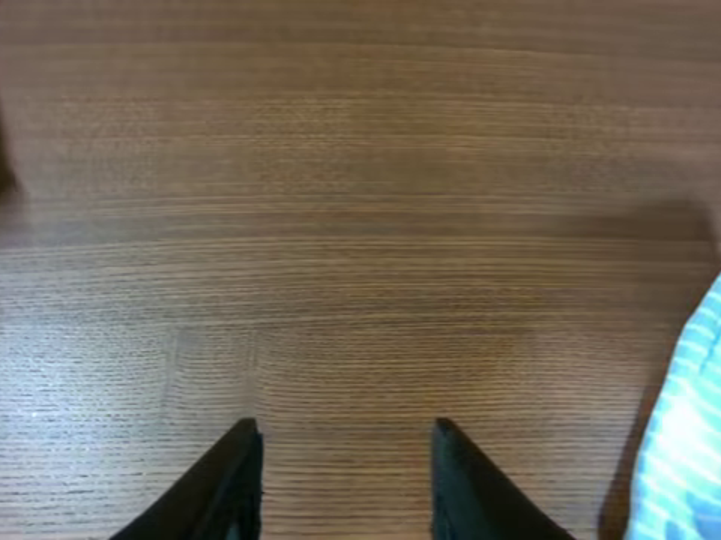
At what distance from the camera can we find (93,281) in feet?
0.78

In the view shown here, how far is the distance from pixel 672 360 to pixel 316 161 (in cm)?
20.8

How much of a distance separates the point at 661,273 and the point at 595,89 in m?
0.13

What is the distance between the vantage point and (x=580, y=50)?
0.32 m

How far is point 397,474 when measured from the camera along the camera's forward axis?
0.21 metres

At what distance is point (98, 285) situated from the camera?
235mm

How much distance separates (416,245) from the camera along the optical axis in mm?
255

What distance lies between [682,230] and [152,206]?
287 millimetres

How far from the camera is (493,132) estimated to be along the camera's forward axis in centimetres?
28.8

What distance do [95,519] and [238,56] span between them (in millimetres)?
260

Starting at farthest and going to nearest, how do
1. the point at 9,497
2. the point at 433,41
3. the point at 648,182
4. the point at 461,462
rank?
the point at 433,41 → the point at 648,182 → the point at 9,497 → the point at 461,462

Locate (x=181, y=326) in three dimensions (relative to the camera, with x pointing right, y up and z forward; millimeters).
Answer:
(-85, -27, 230)

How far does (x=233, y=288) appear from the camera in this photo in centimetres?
23.9

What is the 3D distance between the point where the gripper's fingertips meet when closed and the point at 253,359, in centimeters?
13.9

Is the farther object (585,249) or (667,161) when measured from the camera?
(667,161)

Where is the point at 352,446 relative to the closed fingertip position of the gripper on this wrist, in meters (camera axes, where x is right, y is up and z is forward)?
(-0.001, -0.043, 0.118)

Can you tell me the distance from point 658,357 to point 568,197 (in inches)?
3.73

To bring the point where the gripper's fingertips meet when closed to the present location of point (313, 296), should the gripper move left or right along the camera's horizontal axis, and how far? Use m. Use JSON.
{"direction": "left", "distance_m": 0.021}

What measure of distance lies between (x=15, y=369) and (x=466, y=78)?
29.1cm

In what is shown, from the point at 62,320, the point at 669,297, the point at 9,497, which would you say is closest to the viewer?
the point at 9,497

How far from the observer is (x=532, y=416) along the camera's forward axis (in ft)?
0.73

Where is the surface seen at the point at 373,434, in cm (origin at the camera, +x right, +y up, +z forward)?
(0.6, -7.3, 21.6)

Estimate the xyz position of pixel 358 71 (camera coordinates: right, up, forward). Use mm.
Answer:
(-2, 123, 301)

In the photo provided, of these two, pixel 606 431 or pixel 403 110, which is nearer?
pixel 606 431

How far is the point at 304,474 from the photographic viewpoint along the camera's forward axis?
0.679 ft

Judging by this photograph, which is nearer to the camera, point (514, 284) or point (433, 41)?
point (514, 284)

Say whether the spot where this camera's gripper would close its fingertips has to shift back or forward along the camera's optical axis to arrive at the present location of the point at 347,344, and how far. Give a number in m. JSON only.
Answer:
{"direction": "forward", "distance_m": 0.137}
